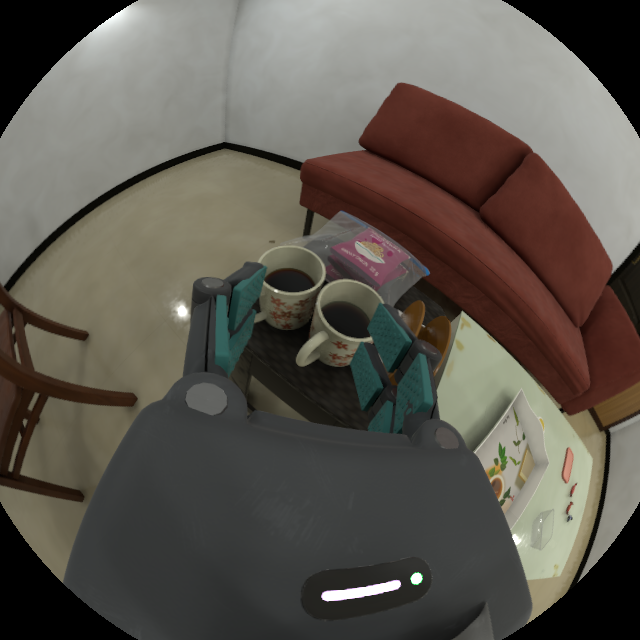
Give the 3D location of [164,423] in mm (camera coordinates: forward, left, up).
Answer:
(26, 24, -16)

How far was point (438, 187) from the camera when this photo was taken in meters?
0.96

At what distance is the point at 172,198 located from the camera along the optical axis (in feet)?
4.07

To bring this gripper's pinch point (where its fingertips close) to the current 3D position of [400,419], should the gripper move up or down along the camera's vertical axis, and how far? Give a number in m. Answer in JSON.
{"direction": "down", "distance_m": 0.029}

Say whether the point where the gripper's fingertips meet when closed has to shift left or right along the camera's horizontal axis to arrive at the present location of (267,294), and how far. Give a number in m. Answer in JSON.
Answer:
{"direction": "left", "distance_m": 0.059}

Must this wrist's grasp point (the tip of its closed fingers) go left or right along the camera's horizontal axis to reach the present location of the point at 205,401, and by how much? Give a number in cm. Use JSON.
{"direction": "left", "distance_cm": 1.6}

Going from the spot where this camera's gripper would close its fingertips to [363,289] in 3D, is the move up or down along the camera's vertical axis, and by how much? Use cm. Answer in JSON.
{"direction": "up", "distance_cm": 4.6}

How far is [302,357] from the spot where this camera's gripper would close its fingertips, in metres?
0.12

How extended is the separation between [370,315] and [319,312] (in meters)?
0.09

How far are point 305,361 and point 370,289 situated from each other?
12.2 centimetres

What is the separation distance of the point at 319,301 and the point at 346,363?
0.10 meters

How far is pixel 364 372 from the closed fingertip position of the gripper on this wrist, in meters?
0.04

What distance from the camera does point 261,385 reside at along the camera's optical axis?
2.393 ft

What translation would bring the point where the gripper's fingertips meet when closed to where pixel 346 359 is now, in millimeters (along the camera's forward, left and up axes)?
(153, -39, -45)

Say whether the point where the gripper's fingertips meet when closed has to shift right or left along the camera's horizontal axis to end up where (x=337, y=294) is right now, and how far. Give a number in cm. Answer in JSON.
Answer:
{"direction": "right", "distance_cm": 2.8}

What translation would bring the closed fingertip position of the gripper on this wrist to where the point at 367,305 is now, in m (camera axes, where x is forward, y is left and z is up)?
(0.168, -0.069, 0.026)

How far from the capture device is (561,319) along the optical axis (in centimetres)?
61.9

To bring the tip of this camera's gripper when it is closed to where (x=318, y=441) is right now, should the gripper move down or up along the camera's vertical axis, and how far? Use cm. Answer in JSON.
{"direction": "down", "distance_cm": 1.6}

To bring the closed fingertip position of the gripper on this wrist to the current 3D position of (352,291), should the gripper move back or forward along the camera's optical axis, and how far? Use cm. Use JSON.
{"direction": "forward", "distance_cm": 16.4}

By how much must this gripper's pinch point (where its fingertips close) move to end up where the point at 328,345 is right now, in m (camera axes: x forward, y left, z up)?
(0.133, -0.015, -0.024)
